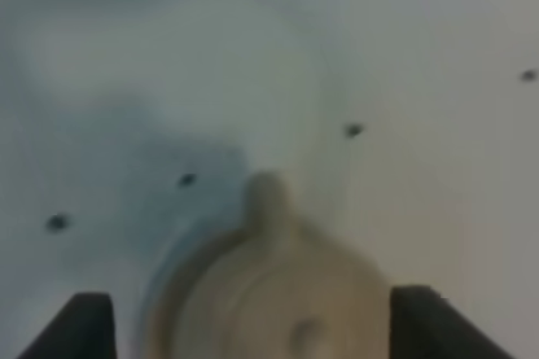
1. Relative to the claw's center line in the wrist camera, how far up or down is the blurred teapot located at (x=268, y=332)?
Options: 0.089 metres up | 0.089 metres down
0.089 metres down
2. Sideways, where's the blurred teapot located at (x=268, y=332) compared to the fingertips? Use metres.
0.010 metres right.
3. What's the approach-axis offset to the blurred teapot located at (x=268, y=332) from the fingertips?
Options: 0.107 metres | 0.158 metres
0.107 metres
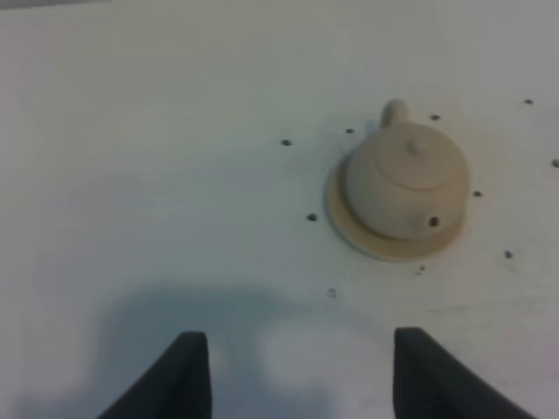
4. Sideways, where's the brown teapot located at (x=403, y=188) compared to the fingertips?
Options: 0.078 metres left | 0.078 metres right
0.078 metres right
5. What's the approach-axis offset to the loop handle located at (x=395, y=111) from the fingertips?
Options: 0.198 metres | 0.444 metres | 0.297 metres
0.297 metres
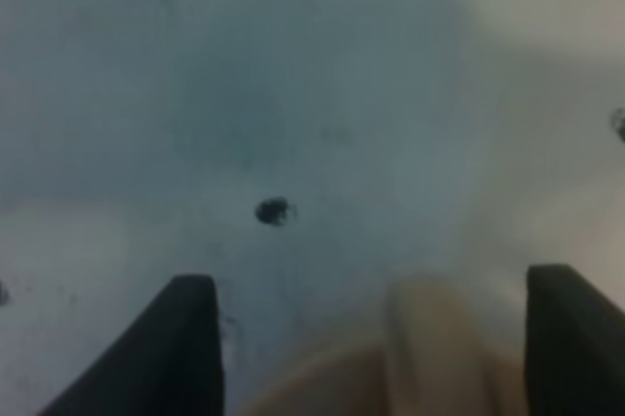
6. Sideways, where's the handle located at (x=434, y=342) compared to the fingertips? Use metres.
0.013 metres right.
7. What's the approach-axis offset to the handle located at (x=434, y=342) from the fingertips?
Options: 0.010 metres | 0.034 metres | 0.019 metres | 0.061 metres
0.034 metres
